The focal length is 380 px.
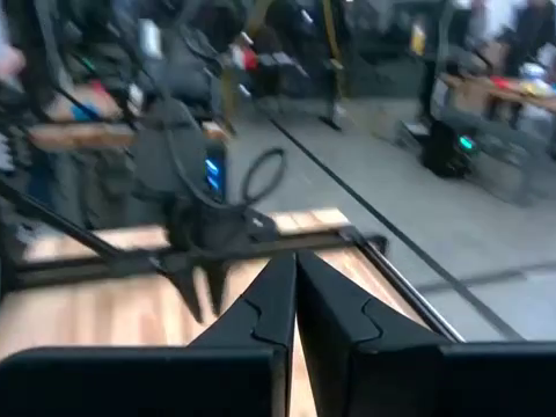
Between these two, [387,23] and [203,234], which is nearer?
[203,234]

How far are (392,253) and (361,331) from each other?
2.42 metres

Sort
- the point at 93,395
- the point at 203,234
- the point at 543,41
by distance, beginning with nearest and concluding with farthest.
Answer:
the point at 93,395, the point at 203,234, the point at 543,41

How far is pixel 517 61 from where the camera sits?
10.809 feet

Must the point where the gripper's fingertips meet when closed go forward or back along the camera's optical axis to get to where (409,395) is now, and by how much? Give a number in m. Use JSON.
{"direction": "back", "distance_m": 0.067}

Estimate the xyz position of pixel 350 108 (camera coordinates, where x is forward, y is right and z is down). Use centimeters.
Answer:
(505.2, 96.2, -134.0)

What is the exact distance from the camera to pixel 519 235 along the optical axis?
2.65 meters

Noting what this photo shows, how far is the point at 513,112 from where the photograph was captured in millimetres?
3272

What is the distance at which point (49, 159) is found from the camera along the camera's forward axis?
1.63m

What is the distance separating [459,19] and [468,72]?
0.53m

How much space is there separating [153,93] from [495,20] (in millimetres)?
4230

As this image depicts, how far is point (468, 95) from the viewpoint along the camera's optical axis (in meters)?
3.52

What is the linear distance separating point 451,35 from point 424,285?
279.6 centimetres

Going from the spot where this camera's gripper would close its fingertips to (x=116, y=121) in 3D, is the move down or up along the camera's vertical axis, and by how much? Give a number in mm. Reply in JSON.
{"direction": "up", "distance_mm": 405}

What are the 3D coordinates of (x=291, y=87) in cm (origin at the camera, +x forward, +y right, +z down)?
(464.7, 16.1, -149.6)

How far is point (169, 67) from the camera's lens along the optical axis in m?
0.38

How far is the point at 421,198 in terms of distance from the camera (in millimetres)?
3073

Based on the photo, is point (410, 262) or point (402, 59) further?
point (402, 59)

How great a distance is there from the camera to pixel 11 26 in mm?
2154

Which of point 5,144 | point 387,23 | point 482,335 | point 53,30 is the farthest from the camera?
point 387,23

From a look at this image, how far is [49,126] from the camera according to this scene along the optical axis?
1559mm

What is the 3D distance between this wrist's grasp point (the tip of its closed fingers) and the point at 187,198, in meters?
0.27

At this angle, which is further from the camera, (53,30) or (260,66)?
(260,66)

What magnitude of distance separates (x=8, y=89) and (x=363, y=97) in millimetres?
4116

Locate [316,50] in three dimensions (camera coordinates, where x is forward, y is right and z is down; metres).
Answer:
(4.474, 0.458, -1.883)

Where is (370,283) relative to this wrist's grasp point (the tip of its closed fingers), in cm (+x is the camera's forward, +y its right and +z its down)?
(67.0, 18.1, 13.5)

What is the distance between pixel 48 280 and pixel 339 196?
2.51 metres
